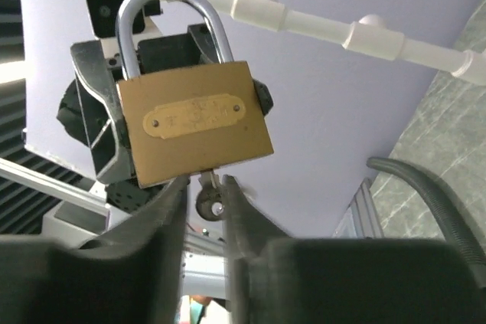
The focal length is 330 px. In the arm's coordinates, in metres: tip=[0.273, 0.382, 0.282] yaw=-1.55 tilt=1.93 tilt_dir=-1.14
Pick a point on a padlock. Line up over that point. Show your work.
Padlock: at (191, 106)
Where the gripper would land: (205, 180)
Gap right in the picture ≈ 0.028 m, after correcting for the viewing angle (in raw pixels, the point is left of the landing spot)
Gap up in the picture ≈ -0.008 m, after correcting for the viewing angle (in raw pixels, the point is above the landing spot)
Picture right, in the arm's axes = (cos(yaw), sin(yaw)) = (cos(-1.55), sin(-1.55)) = (0.021, -1.000)
Picture up, in the arm's axes = (-sin(yaw), cos(yaw)) = (1.000, 0.021)
Move = gap right · picture right + gap up · picture up = 0.028 · (0.021, -1.000) + (-0.008) · (1.000, 0.021) = (-0.007, -0.028) m
Goal = tip + move = (0.273, 0.382) + (-0.007, -0.028) = (0.266, 0.354) m
Distance to move = √((-0.007)² + (-0.028)²) = 0.029 m
Lined up to begin with (within 0.02 m)? 0.029 ≥ 0.02, so no
